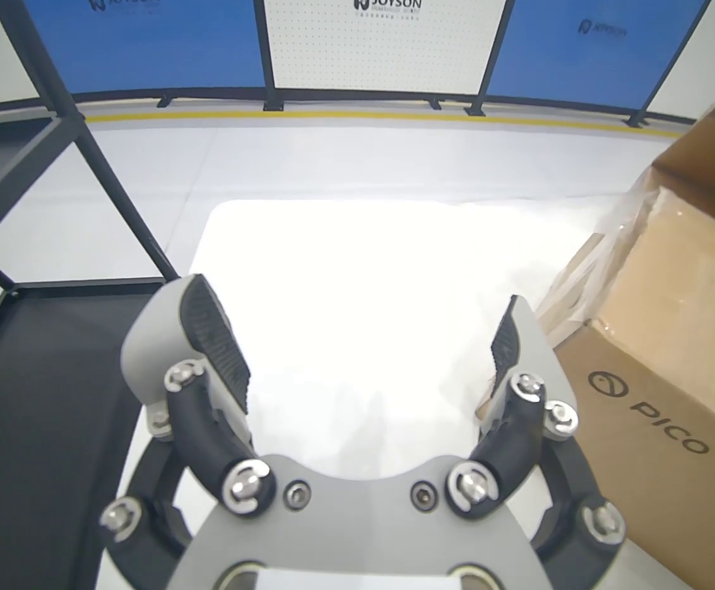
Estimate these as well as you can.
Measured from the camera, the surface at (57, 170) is 4.9 feet away.
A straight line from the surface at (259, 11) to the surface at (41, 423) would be 7.0 feet long.
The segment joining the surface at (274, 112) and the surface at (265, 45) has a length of 1.2 feet.
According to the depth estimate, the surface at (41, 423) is 1.5 feet from the camera.
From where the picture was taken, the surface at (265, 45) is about 5.7 feet away.
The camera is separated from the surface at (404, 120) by 6.6 feet.
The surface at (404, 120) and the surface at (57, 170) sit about 6.8 feet from each other.
